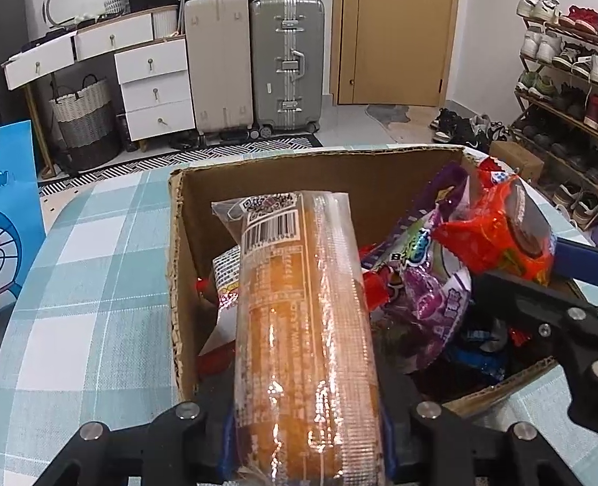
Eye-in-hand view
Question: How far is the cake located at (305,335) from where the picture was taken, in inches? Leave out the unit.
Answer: 3.2

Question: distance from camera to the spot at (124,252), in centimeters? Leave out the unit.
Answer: 30.1

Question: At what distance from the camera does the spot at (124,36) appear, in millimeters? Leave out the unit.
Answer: 1154

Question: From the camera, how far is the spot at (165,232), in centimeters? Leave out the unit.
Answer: 32.4

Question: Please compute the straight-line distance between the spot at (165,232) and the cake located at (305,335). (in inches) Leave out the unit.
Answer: 11.2

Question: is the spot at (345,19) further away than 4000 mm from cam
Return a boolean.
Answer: false

